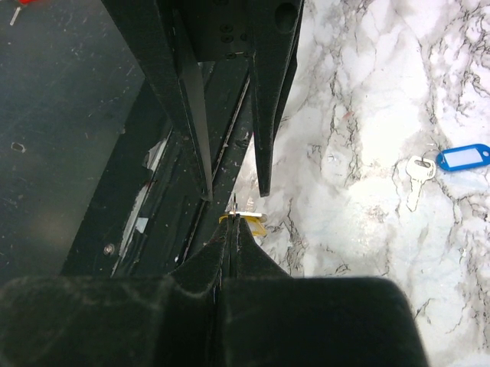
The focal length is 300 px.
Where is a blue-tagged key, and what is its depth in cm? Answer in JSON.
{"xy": [473, 156], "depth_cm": 27.4}
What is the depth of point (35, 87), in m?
0.402
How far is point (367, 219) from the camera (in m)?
0.278
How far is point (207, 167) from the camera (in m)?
0.150
